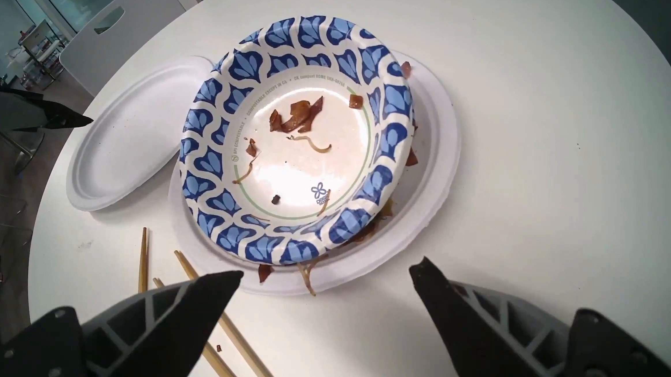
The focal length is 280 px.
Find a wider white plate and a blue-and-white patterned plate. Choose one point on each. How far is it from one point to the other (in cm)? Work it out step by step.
Wider white plate: at (133, 136), depth ≈ 35.9 cm
Blue-and-white patterned plate: at (298, 58), depth ≈ 22.0 cm
Offset in the image plane ≈ 24.1 cm
Depth offset = 35.9 - 22.0 = 13.9 cm
Total distance = √(offset in the image plane² + depth offset²) = √(24.1² + 13.9²) = 27.8 cm
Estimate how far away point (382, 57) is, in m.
0.17
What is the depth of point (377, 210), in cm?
15.8
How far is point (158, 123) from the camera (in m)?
0.35
